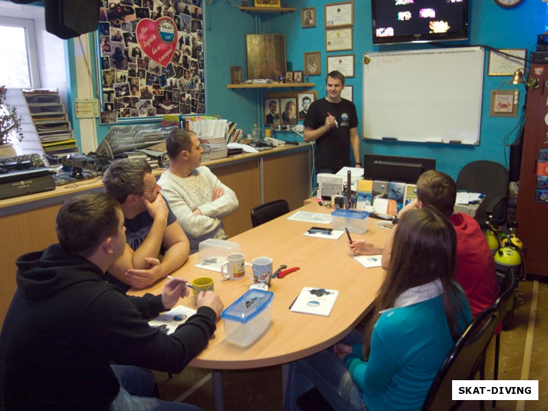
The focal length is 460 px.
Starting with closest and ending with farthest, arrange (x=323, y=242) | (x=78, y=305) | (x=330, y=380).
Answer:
(x=78, y=305), (x=330, y=380), (x=323, y=242)

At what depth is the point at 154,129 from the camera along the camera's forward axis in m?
3.96

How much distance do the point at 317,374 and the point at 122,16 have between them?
11.2 feet

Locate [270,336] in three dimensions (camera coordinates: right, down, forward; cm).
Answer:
(-1, 44, 153)

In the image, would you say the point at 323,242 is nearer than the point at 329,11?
Yes

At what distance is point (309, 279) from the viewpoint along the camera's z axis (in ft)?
6.47

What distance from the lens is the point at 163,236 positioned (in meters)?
2.17

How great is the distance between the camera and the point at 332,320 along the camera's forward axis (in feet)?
5.34

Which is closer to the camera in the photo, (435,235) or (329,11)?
(435,235)

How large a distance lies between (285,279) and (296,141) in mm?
3671

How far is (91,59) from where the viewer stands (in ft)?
12.0

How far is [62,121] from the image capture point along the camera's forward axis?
11.6 ft

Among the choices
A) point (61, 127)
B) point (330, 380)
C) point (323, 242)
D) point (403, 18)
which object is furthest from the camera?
point (403, 18)

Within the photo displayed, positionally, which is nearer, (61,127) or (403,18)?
(61,127)

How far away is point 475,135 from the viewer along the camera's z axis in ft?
14.4

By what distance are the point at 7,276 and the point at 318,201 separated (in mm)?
2040

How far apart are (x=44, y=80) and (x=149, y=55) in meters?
0.93

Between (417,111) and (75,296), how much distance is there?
4149mm

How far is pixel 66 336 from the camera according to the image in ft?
3.85

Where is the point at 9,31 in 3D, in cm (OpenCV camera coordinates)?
(-200, -131, 345)

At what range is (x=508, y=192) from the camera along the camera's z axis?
3.99 m

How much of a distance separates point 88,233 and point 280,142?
3.94 m

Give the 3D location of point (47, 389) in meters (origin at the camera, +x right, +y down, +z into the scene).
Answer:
(-0.60, 0.49, 1.21)
